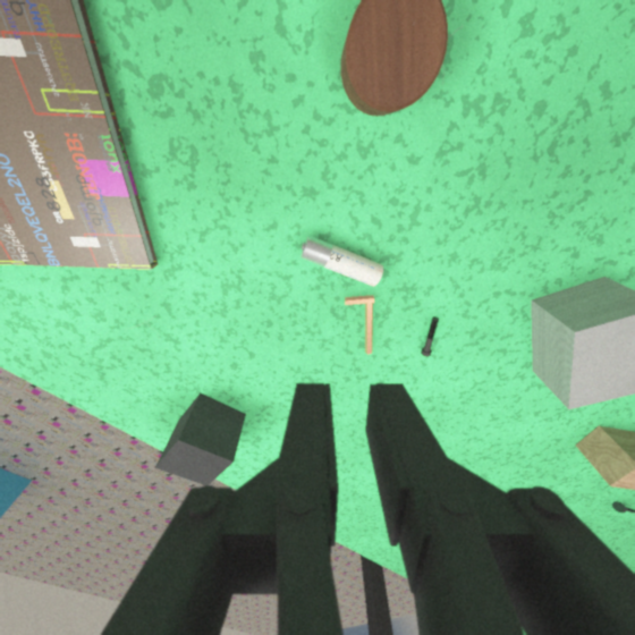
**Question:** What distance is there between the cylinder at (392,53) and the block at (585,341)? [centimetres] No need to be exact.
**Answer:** 18cm

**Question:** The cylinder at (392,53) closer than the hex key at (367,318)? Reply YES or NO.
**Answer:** YES

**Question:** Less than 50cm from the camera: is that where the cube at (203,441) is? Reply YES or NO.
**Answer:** YES

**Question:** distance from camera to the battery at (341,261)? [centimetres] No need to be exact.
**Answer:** 17cm

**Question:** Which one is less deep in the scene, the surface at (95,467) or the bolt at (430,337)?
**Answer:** The bolt at (430,337)

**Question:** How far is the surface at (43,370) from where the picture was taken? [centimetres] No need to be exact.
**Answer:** 23cm

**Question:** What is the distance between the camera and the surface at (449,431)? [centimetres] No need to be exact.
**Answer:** 27cm

